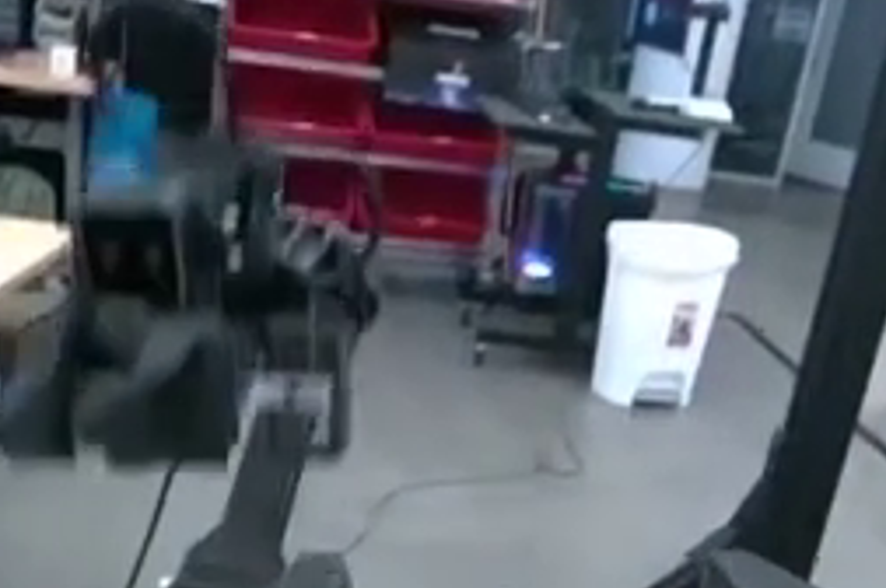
- object width the white bucket: 1.3 feet
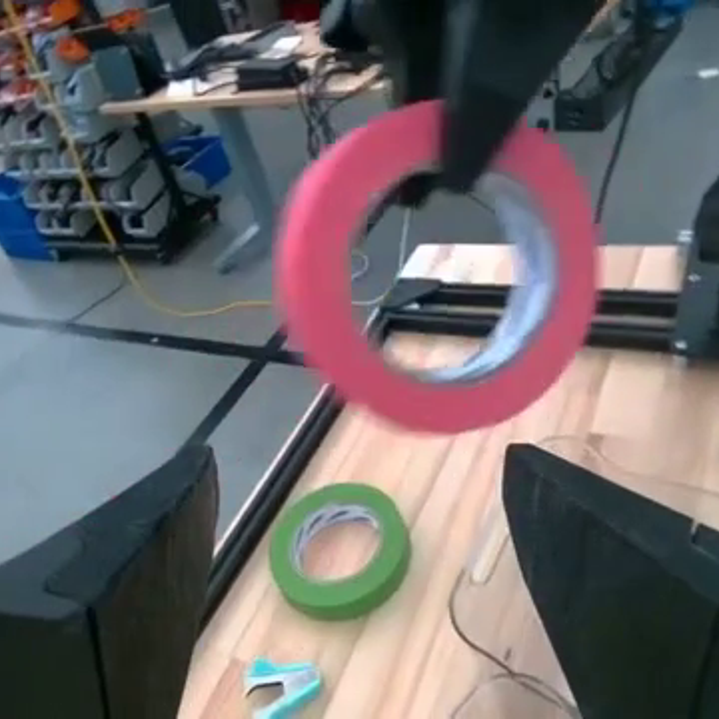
- object width the green tape roll: 0.4 feet
